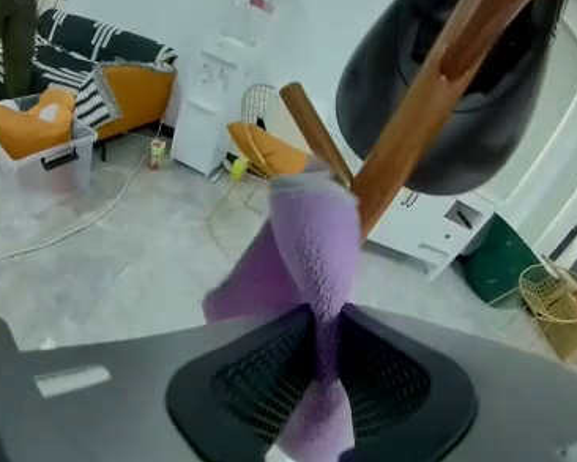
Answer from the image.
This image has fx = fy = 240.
**Question:** I need to know: is the brown pole at 450,65 nearer the camera than the surface at 341,35 is? Answer yes or no. (Use 'none' if it's out of view.)
**Answer:** Yes.

**Question:** Where in the image do you see a purple cloth, and how far from the camera (in centimetres)? (Use 'none' if it's out of view.)
**Answer:** 309,246, 10.9 centimetres

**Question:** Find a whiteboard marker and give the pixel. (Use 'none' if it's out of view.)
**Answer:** none

